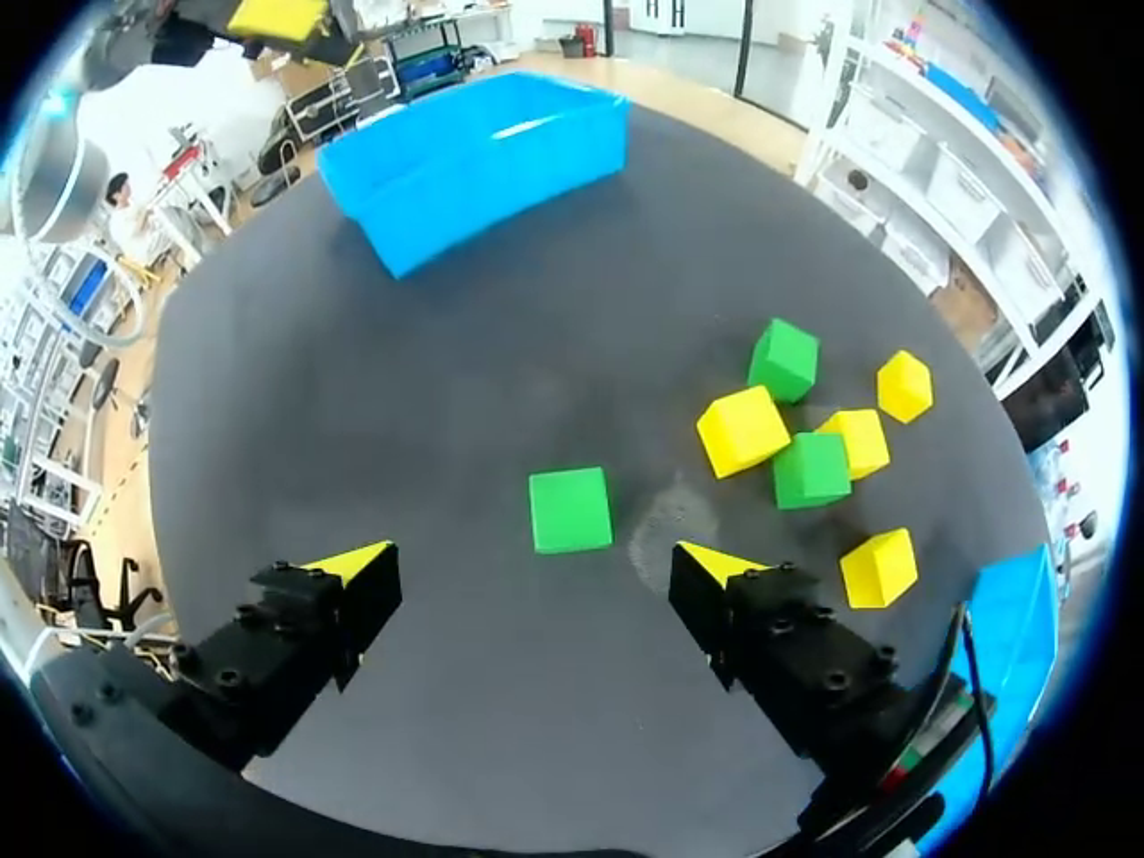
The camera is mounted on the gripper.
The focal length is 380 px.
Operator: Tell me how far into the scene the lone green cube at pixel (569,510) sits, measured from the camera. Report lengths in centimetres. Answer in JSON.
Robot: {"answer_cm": 13.2}
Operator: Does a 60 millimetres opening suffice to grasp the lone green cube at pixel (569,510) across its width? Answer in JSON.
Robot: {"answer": true}
